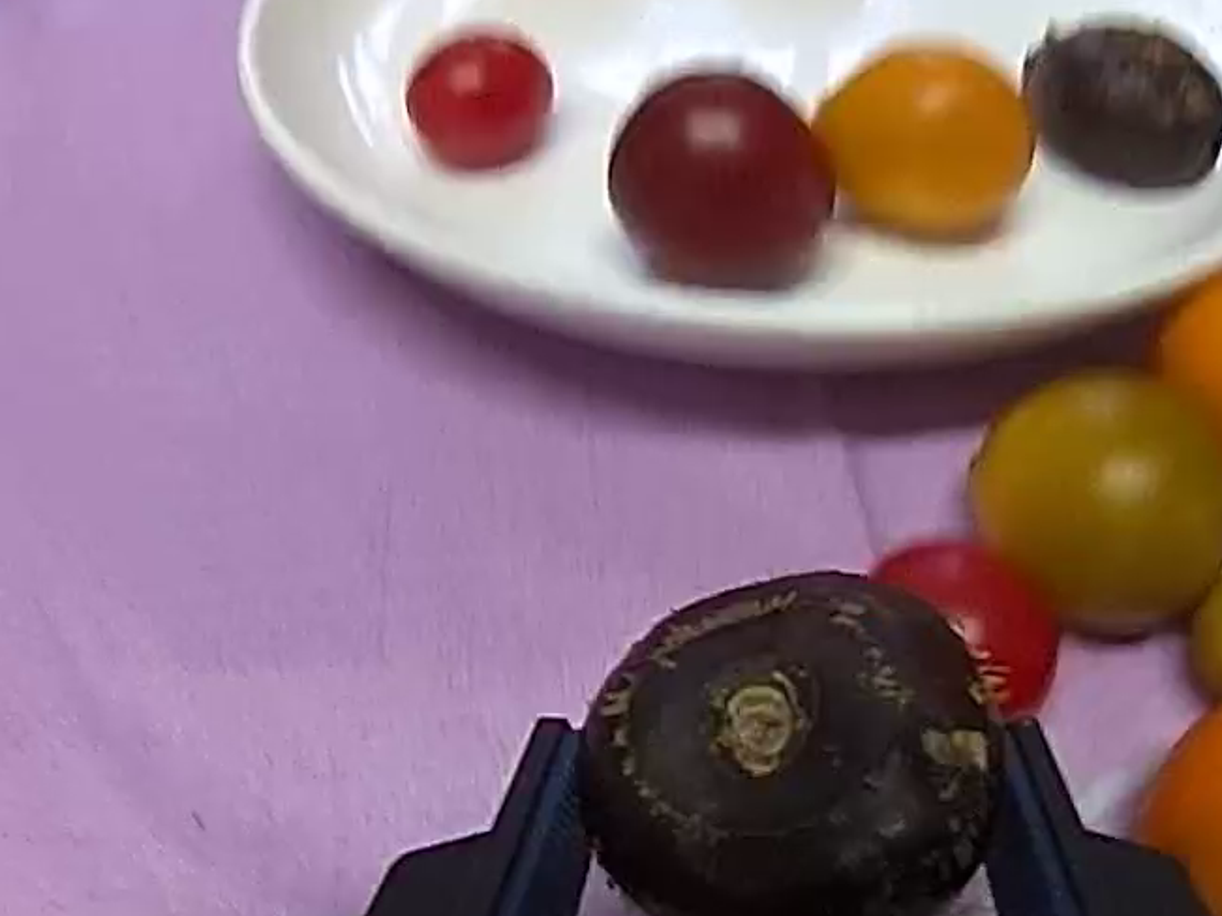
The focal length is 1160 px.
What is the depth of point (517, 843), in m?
0.10
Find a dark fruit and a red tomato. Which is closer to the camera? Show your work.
Dark fruit: at (794, 744), depth ≈ 10.8 cm
Red tomato: at (992, 609), depth ≈ 15.3 cm
Comparison: 10.8 < 15.3
Closer to the camera: dark fruit
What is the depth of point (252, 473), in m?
0.19
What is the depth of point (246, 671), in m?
0.17
